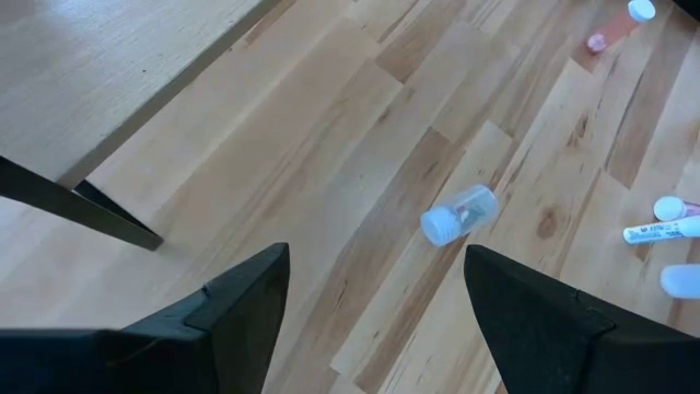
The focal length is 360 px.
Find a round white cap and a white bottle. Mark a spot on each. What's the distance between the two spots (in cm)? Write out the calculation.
Round white cap: pixel (441, 223), depth ≈ 29.6 cm
White bottle: pixel (467, 211), depth ≈ 30.2 cm
Offset in the image plane ≈ 2.6 cm
Depth offset = 30.2 - 29.6 = 0.6 cm
Straight-line distance = √(offset in the image plane² + depth offset²) = √(2.6² + 0.6²) = 2.7 cm
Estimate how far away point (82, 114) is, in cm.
13.9
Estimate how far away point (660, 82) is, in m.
0.44
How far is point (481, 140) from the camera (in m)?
0.36
